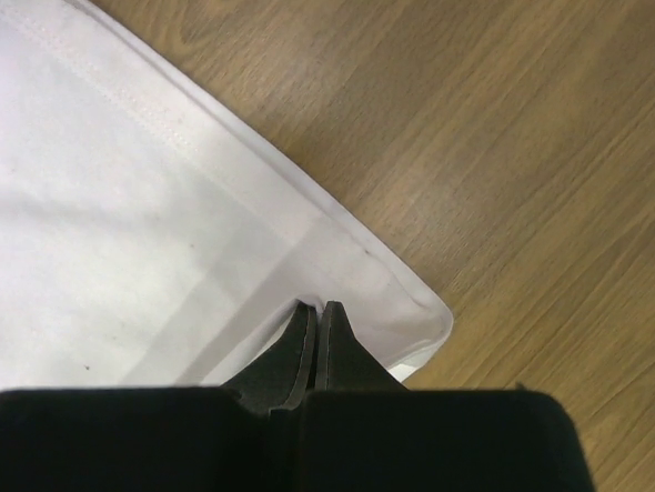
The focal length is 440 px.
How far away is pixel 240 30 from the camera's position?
0.172 metres

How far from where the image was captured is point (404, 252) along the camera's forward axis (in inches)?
7.91

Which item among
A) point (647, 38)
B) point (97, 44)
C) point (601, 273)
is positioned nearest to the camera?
point (97, 44)

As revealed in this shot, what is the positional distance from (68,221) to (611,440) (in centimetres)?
30.3

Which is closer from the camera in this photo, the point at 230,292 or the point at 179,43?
the point at 179,43

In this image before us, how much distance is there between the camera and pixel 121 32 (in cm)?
16.8

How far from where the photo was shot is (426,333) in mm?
210

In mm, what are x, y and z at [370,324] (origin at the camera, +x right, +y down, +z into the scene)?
(20, 37, 206)

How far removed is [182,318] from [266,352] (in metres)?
0.108

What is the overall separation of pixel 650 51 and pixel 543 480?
23.3 centimetres

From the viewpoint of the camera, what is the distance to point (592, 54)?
0.189m

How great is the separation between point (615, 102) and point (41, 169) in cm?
24.9

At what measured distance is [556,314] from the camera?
8.59 inches

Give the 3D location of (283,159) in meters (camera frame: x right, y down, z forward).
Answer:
(-0.018, -0.036, 0.185)

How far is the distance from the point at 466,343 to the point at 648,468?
15.2 centimetres

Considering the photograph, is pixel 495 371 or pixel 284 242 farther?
pixel 495 371

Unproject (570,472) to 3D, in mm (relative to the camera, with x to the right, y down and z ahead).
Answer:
(17, 16, 29)

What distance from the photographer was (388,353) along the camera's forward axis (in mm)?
210

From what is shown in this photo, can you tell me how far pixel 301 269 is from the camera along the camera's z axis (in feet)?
0.643

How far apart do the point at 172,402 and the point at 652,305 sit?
0.871 ft

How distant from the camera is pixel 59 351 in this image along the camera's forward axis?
19.3 cm

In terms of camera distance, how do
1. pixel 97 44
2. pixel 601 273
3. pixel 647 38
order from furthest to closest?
1. pixel 601 273
2. pixel 647 38
3. pixel 97 44

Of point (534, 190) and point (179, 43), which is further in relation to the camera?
point (534, 190)
